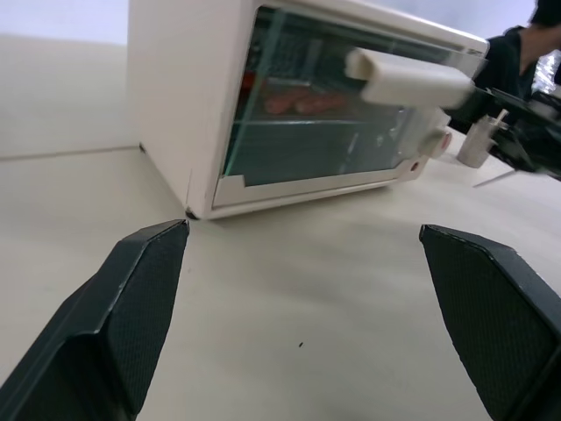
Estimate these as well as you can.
The camera sees the spot at pixel x=440, y=134 at a depth of 0.395 m.
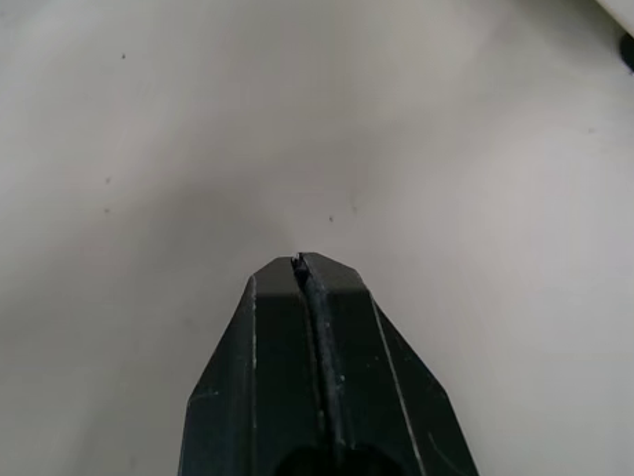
The camera sees the spot at pixel x=285, y=163 at a depth of 0.117 m.
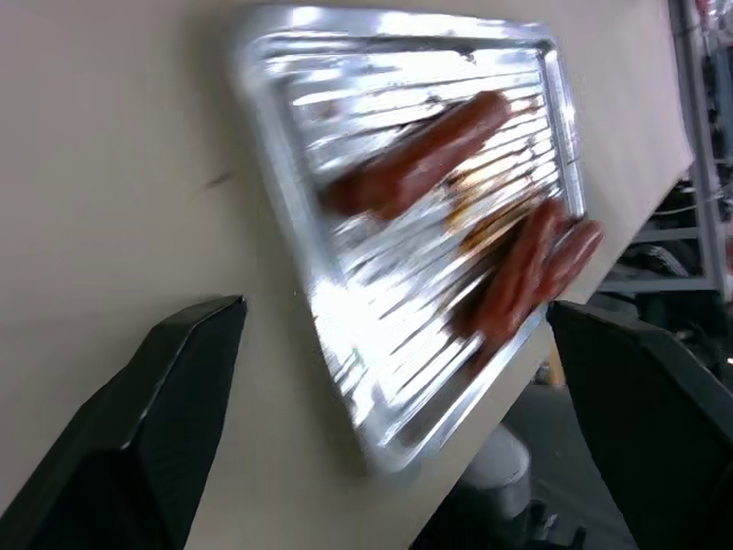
The camera sees the spot at pixel x=47, y=366 at a depth of 0.081 m.
